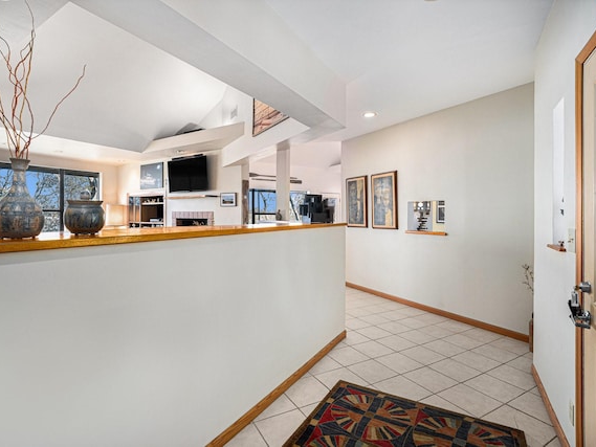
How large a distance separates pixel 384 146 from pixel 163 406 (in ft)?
15.1

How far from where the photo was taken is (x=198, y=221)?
22.1 feet

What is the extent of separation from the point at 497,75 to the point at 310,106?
1931 mm

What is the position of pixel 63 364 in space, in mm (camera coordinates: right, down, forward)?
(-851, 512, 1148)

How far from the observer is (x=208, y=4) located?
65.3 inches

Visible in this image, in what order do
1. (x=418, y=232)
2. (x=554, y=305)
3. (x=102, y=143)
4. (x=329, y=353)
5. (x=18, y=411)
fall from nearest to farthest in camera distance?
1. (x=18, y=411)
2. (x=554, y=305)
3. (x=329, y=353)
4. (x=418, y=232)
5. (x=102, y=143)

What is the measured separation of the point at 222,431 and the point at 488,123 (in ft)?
13.2

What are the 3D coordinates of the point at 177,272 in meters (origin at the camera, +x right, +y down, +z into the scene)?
(-0.60, 0.25, 1.60)

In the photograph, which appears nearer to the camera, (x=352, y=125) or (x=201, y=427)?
(x=201, y=427)

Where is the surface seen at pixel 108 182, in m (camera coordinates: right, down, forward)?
(-4.99, -1.07, 8.36)

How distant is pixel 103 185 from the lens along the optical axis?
8.24 m

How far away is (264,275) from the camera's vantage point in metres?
2.30

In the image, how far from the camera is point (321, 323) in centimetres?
313

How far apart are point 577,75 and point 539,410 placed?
7.03 feet

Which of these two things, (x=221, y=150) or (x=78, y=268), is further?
(x=221, y=150)

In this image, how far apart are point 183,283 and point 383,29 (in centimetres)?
225

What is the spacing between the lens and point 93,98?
203 inches

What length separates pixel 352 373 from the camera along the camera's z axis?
9.17ft

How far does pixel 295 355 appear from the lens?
8.79 feet

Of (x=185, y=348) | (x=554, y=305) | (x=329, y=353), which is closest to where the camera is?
(x=185, y=348)

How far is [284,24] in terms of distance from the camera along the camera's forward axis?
231 cm

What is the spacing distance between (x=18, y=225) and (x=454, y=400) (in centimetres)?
280
